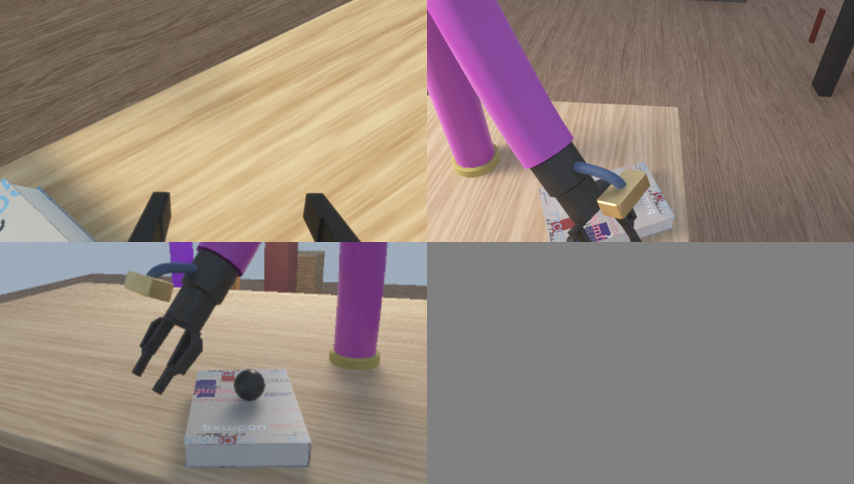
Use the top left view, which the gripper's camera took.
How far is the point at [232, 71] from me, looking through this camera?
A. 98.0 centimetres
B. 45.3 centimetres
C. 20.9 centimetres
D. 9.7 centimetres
C.
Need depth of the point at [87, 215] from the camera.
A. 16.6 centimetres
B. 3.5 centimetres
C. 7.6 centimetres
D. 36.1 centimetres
A.
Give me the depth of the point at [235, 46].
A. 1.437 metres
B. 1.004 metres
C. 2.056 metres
B.
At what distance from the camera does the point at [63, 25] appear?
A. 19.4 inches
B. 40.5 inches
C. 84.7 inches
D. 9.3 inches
B.
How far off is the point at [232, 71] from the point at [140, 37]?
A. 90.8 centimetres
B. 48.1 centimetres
A.
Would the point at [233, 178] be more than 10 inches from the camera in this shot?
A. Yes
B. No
B.
